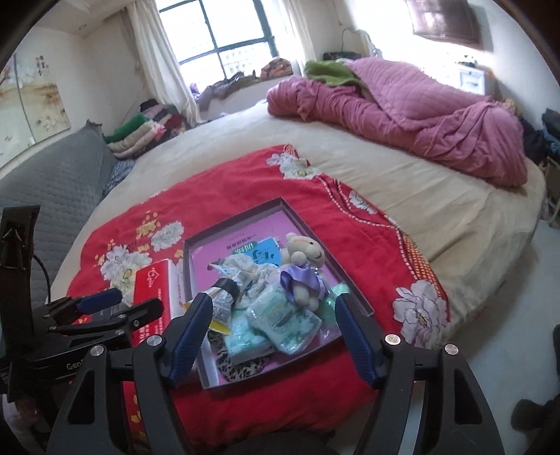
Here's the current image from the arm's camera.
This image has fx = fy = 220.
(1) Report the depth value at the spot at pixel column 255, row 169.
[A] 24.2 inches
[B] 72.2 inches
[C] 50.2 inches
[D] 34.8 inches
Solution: [A]
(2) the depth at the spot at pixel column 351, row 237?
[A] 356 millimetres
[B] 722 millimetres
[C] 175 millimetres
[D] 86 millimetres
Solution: [A]
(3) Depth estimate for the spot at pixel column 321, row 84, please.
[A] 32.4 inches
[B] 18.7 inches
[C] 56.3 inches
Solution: [A]
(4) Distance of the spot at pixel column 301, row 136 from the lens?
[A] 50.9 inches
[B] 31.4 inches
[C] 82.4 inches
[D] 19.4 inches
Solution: [B]
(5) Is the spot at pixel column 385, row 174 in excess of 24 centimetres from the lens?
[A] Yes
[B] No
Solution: [A]
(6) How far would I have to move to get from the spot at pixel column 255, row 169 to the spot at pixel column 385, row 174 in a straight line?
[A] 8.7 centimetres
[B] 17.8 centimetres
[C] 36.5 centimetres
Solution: [C]
